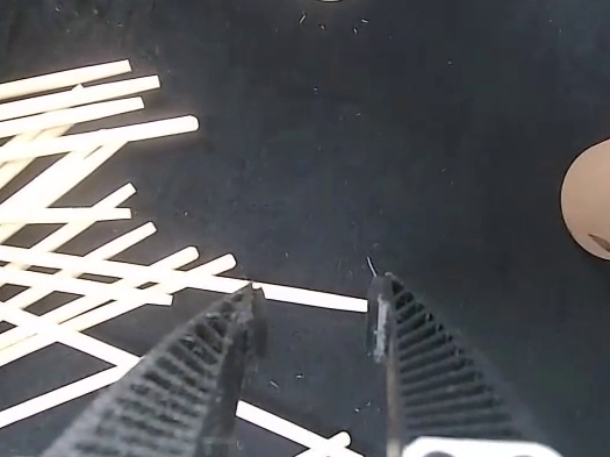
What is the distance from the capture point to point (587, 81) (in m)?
0.223

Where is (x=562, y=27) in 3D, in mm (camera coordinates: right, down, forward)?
(109, -85, 223)

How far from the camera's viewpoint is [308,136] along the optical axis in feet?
0.699

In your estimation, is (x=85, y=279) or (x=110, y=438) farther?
(x=85, y=279)

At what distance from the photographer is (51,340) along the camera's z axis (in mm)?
202

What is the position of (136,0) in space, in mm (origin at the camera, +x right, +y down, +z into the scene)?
(-66, -90, 209)

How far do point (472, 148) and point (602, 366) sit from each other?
4.22 inches

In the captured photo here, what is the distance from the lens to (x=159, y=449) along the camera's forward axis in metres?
0.084

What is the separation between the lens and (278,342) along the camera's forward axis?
0.212 metres

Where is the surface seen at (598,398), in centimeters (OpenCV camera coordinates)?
(12.4, 7.1, 22.3)

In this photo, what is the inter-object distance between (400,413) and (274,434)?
134 millimetres

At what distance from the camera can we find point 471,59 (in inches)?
8.63

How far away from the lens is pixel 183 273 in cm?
20.5

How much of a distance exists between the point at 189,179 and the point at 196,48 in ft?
0.171

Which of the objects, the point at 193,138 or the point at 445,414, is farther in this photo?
the point at 193,138

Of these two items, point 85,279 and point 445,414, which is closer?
point 445,414

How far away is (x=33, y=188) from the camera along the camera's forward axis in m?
0.201

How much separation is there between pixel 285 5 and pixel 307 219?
8.7 cm

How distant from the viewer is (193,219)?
8.24 inches

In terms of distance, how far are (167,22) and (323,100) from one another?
69 mm

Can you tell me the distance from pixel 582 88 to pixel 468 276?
93 mm
